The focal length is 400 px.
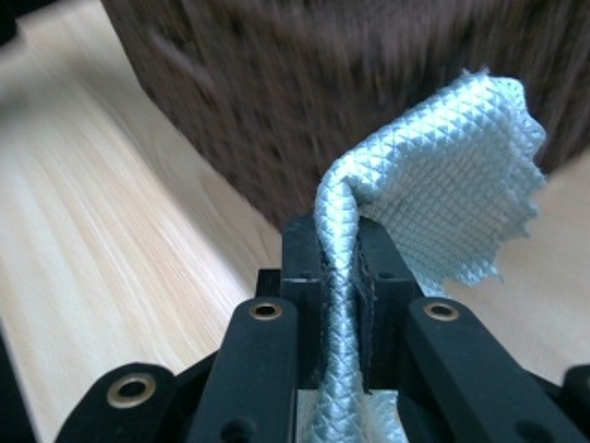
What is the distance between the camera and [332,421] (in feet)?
0.266

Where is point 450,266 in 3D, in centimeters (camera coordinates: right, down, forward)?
(6.3, 1.8, 16.1)

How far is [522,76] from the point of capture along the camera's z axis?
128 millimetres

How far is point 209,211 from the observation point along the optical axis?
0.740 ft

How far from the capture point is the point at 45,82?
34.5 centimetres

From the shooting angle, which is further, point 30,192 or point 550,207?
point 30,192

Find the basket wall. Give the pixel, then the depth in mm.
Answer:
[349, 91], 96 mm

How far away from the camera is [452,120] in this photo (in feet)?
0.309

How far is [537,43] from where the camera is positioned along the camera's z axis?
0.120m

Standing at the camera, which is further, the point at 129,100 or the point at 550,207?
the point at 129,100

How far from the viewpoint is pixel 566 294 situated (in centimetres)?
17.1

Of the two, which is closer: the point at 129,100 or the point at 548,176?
the point at 548,176

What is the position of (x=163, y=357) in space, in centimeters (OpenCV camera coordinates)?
(-5.9, 6.0, 17.7)

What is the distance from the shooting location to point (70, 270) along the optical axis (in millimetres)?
214

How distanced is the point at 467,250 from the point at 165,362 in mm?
136

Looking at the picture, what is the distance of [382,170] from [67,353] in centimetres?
17.2

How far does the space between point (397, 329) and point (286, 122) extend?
7.8 cm
